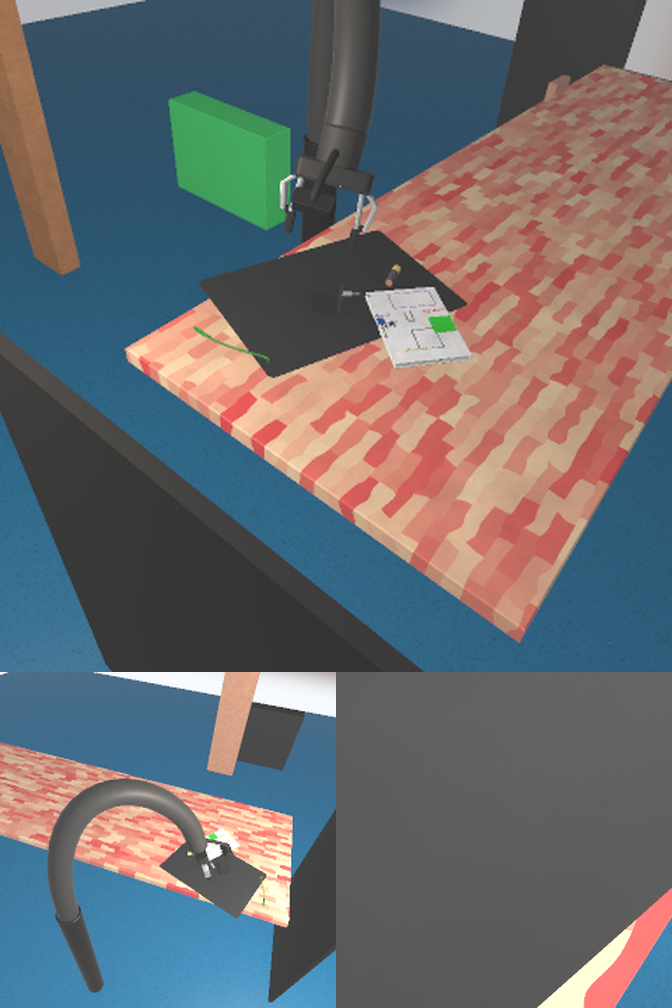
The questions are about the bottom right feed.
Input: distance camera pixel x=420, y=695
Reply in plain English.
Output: From the lens, pixel x=420, y=695 is about 0.155 m away.
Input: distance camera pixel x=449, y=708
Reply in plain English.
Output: From the lens, pixel x=449, y=708 is about 0.157 m away.
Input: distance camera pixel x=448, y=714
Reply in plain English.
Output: From the lens, pixel x=448, y=714 is about 0.157 m away.
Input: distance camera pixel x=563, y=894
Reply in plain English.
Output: From the lens, pixel x=563, y=894 is about 0.185 m away.
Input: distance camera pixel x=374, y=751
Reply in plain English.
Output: From the lens, pixel x=374, y=751 is about 0.160 m away.
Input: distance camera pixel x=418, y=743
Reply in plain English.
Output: From the lens, pixel x=418, y=743 is about 0.160 m away.
